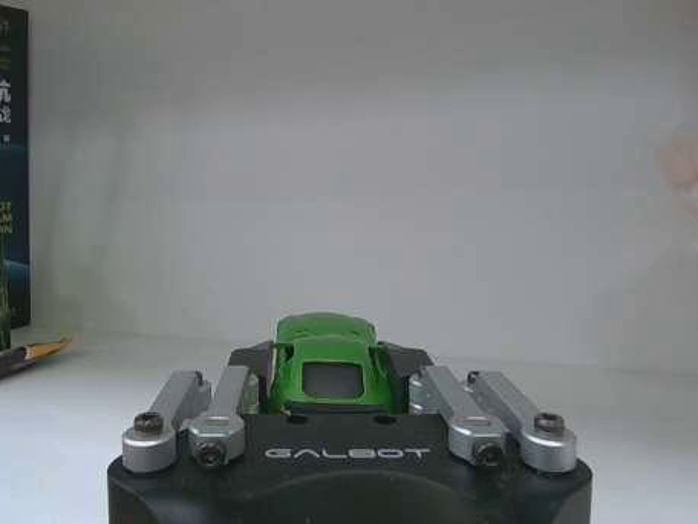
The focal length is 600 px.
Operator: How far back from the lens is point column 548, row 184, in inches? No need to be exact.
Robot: 13
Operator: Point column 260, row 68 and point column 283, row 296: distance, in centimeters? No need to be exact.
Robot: 15
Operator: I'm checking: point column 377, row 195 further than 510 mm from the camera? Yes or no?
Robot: no
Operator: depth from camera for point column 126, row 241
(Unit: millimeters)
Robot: 442
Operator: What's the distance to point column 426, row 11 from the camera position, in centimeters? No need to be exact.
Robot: 34
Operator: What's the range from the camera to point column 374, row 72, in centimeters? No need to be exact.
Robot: 36
